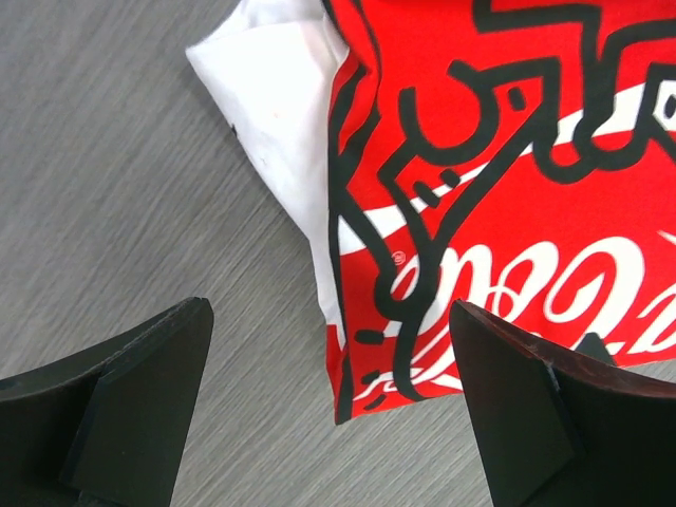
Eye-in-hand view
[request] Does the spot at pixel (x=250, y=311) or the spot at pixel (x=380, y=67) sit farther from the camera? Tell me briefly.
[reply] The spot at pixel (x=250, y=311).
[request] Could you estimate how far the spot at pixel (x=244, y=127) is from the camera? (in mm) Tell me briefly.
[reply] 173 mm, roughly.
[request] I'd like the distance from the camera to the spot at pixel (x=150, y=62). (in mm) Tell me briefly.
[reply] Around 194 mm.
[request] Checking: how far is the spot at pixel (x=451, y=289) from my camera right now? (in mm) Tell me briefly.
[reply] 170 mm, roughly.
